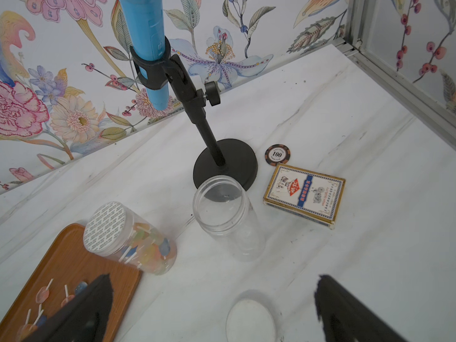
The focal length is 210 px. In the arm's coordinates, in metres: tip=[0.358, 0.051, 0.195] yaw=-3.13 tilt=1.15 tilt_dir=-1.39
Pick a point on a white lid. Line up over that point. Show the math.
White lid: pixel (249, 325)
Going straight down, the gripper lands at: (270, 321)
Error right in the image ~ -0.022 m
Error up in the image ~ -0.003 m
Image right, in the arm's axes = (cos(yaw), sin(yaw)) = (cos(-3.13), sin(-3.13)) = (-1.000, -0.012)
Image up, in the arm's axes = (-sin(yaw), cos(yaw)) = (0.012, -1.000)
Move = error right * image right + error up * image up = -0.022 * (-1.000, -0.012) + (-0.003) * (0.012, -1.000) = (0.022, 0.003) m
Goal = tip + move = (0.358, 0.051) + (0.022, 0.003) = (0.380, 0.054) m
Length of the move = sqrt(0.022**2 + 0.003**2) = 0.022 m
Lined up before moving (within 0.02 m)? 0.022 >= 0.02, so no
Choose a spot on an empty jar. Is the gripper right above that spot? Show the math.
Empty jar: pixel (229, 219)
Going straight down, the gripper lands at: (270, 321)
Error right in the image ~ -0.010 m
Error up in the image ~ 0.063 m
Image right, in the arm's axes = (cos(yaw), sin(yaw)) = (cos(-3.13), sin(-3.13)) = (-1.000, -0.012)
Image up, in the arm's axes = (-sin(yaw), cos(yaw)) = (0.012, -1.000)
Move = error right * image right + error up * image up = -0.010 * (-1.000, -0.012) + 0.063 * (0.012, -1.000) = (0.011, -0.063) m
Goal = tip + move = (0.358, 0.051) + (0.011, -0.063) = (0.369, -0.012) m
Length of the move = sqrt(0.011**2 + (-0.063)**2) = 0.064 m
Lined up (within 0.02 m)? 0.064 >= 0.02, so no
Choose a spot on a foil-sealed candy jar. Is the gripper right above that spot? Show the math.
Foil-sealed candy jar: pixel (130, 239)
Going straight down, the gripper lands at: (270, 321)
Error right in the image ~ -0.126 m
Error up in the image ~ 0.065 m
Image right, in the arm's axes = (cos(yaw), sin(yaw)) = (cos(-3.13), sin(-3.13)) = (-1.000, -0.012)
Image up, in the arm's axes = (-sin(yaw), cos(yaw)) = (0.012, -1.000)
Move = error right * image right + error up * image up = -0.126 * (-1.000, -0.012) + 0.065 * (0.012, -1.000) = (0.127, -0.063) m
Goal = tip + move = (0.358, 0.051) + (0.127, -0.063) = (0.485, -0.012) m
Length of the move = sqrt(0.127**2 + (-0.063)**2) = 0.142 m
Lined up (within 0.02 m)? 0.142 >= 0.02, so no
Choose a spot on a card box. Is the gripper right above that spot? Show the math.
Card box: pixel (303, 193)
Going straight down, the gripper lands at: (270, 321)
Error right in the image ~ 0.064 m
Error up in the image ~ 0.128 m
Image right, in the arm's axes = (cos(yaw), sin(yaw)) = (cos(-3.13), sin(-3.13)) = (-1.000, -0.012)
Image up, in the arm's axes = (-sin(yaw), cos(yaw)) = (0.012, -1.000)
Move = error right * image right + error up * image up = 0.064 * (-1.000, -0.012) + 0.128 * (0.012, -1.000) = (-0.062, -0.129) m
Goal = tip + move = (0.358, 0.051) + (-0.062, -0.129) = (0.296, -0.078) m
Length of the move = sqrt((-0.062)**2 + (-0.129)**2) = 0.143 m
Lined up (within 0.02 m)? 0.143 >= 0.02, so no
